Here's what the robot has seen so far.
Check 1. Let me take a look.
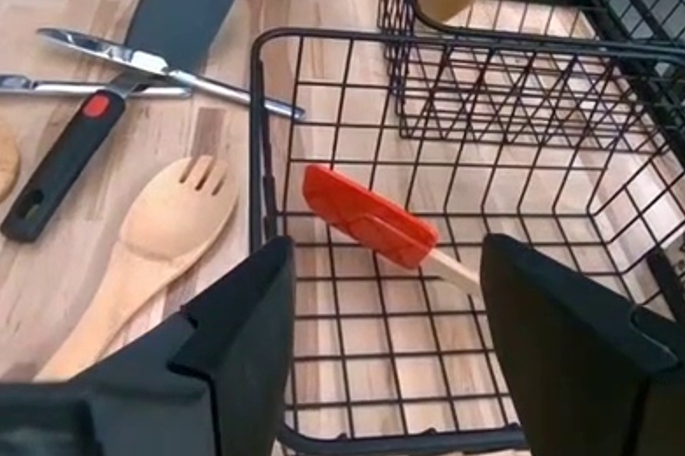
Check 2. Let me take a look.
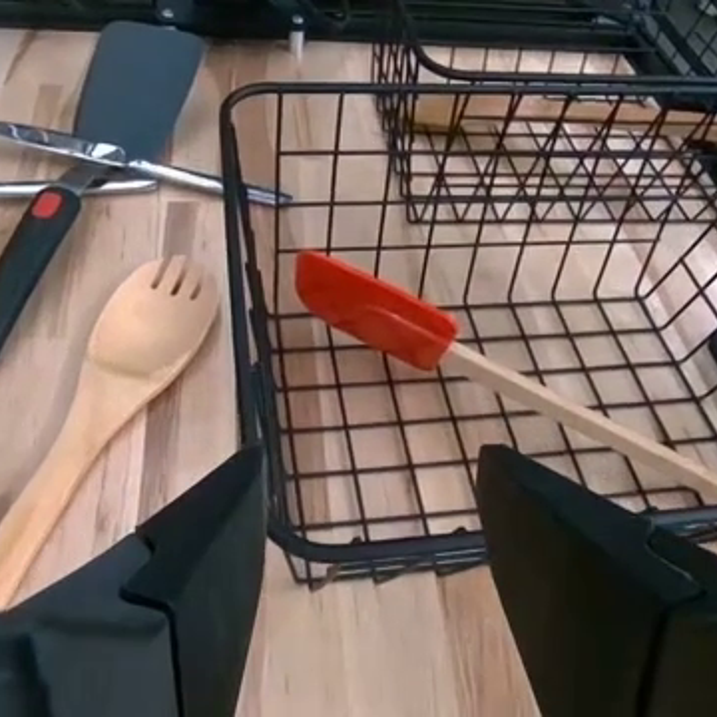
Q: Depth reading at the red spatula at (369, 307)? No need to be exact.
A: 12 inches.
